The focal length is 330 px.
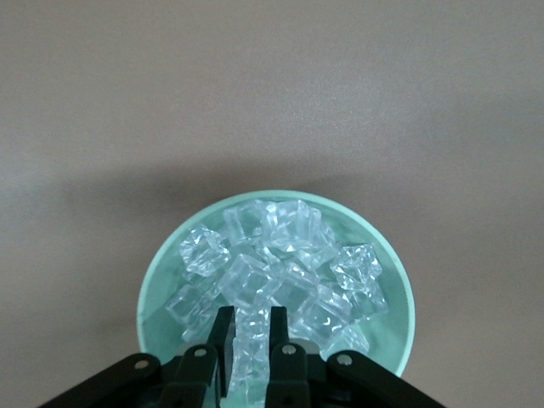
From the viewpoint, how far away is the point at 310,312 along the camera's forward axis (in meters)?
0.176

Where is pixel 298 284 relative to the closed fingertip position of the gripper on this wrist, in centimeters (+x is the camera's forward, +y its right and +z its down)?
(1.1, 2.4, -1.8)

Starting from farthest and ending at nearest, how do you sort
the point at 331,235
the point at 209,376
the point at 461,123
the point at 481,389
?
the point at 481,389 > the point at 461,123 > the point at 331,235 > the point at 209,376

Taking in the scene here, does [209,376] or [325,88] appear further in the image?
[325,88]

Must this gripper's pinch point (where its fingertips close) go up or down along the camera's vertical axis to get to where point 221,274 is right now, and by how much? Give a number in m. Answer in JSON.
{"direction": "up", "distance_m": 0.023}

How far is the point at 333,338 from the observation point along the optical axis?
0.177 m

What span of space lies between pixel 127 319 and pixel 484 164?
245mm

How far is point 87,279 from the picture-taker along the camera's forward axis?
0.210 metres

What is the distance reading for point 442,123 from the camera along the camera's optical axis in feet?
0.639

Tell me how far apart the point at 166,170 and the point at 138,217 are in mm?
35

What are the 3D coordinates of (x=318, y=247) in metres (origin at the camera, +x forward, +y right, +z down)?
(0.173, 0.023, 0.022)

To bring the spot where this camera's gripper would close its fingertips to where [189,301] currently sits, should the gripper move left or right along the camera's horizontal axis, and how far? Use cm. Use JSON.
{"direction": "left", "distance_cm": 3.5}

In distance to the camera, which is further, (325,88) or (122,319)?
(122,319)

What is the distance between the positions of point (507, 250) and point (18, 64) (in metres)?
0.317

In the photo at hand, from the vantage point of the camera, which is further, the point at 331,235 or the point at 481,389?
the point at 481,389

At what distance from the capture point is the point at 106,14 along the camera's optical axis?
186 millimetres

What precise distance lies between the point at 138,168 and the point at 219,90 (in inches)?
2.68

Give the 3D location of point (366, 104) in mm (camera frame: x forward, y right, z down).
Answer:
(193, 55, -60)

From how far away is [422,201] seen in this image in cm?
20.2

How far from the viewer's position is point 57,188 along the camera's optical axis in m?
0.201

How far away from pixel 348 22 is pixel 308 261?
0.137 m

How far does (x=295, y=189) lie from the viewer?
7.93 inches

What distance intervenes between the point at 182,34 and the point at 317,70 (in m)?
0.080

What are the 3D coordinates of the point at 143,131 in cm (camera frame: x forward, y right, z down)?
(19.6, -7.8, -4.4)

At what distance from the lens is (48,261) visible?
0.683 ft

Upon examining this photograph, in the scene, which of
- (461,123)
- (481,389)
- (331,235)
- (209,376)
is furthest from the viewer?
(481,389)

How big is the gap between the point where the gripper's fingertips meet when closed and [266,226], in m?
0.050
